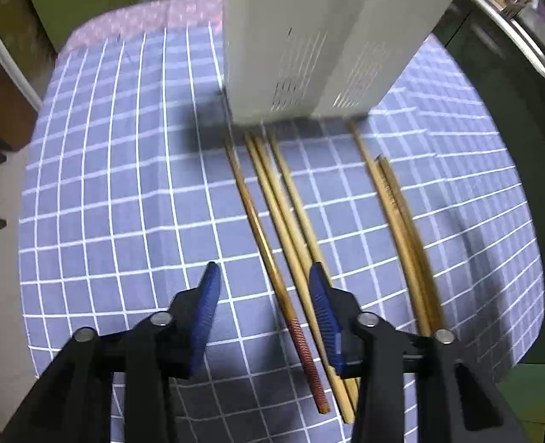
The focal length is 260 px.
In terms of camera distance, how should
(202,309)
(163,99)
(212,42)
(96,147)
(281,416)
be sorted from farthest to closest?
1. (212,42)
2. (163,99)
3. (96,147)
4. (281,416)
5. (202,309)

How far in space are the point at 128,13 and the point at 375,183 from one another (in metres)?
0.385

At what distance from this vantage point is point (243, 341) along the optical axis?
6.48 inches

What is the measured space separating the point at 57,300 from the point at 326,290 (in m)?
0.197

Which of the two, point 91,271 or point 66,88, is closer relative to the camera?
point 91,271

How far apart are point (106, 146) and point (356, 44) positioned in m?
0.209

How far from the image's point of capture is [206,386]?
5.96 inches

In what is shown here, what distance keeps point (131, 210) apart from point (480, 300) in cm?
33.3

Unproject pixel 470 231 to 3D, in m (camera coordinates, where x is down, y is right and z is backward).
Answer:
(0.014, 0.206, -0.217)

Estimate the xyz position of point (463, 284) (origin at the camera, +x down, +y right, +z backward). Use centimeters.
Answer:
(6.4, 18.5, -20.0)

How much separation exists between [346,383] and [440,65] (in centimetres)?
43.5

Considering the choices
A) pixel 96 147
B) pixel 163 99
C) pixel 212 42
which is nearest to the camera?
pixel 96 147

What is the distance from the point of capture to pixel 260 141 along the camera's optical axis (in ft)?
0.673

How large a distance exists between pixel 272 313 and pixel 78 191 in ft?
0.592

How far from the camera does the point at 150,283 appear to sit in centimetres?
16.5

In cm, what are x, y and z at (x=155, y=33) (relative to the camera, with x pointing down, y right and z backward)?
(-22.0, -13.7, -22.9)

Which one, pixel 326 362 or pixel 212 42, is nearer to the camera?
pixel 326 362

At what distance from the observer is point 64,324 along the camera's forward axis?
0.143 meters

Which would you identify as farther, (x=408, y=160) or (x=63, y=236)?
(x=408, y=160)

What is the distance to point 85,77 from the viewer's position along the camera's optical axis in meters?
0.202

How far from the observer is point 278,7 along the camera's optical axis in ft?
0.330

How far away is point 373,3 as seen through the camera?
0.328ft

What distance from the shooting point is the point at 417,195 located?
21.6cm
